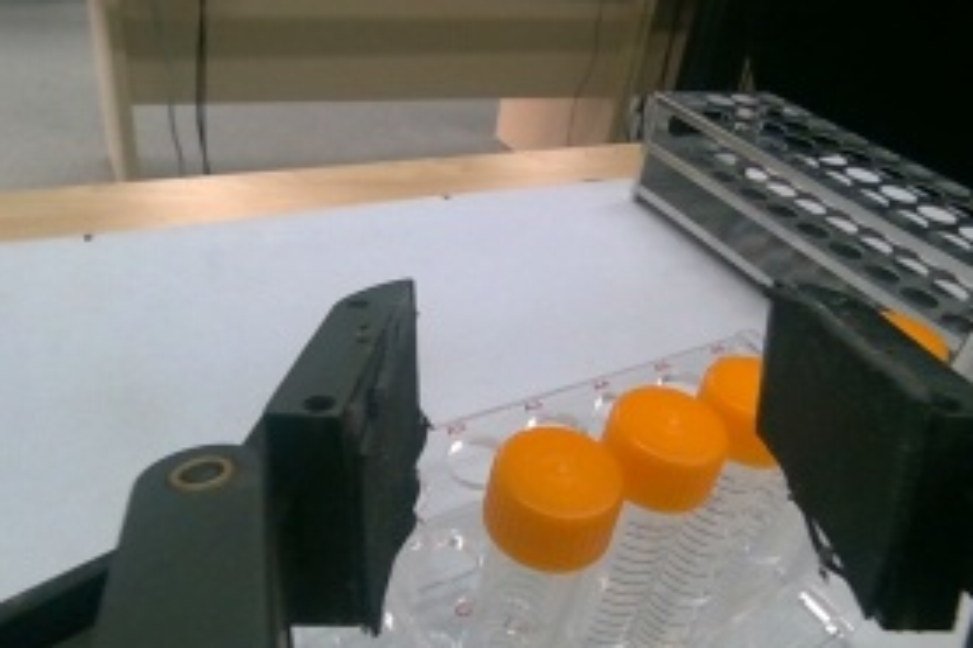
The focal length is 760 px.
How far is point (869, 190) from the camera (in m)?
0.39
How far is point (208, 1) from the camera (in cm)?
140.5
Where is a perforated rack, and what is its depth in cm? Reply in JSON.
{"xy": [817, 208], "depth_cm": 39.6}
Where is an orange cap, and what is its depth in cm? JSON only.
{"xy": [554, 499], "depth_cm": 11.2}
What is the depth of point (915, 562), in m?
0.07
